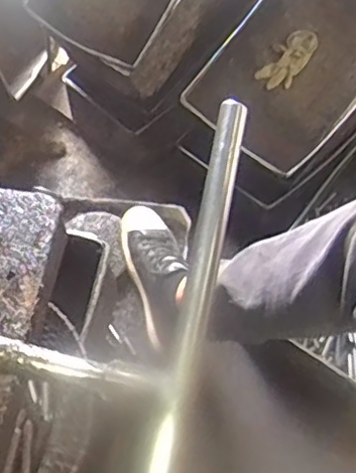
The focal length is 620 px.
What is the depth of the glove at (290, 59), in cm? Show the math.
Edges: (314, 32), (265, 88)
Physical size ≈ 18.4 cm
Size in pixels = √((314 − 265)² + (88 − 32)²) = 74 px
Distance = focal length × physical size / size in pixels = 620 × 18.4 / 74 = 154.2 cm
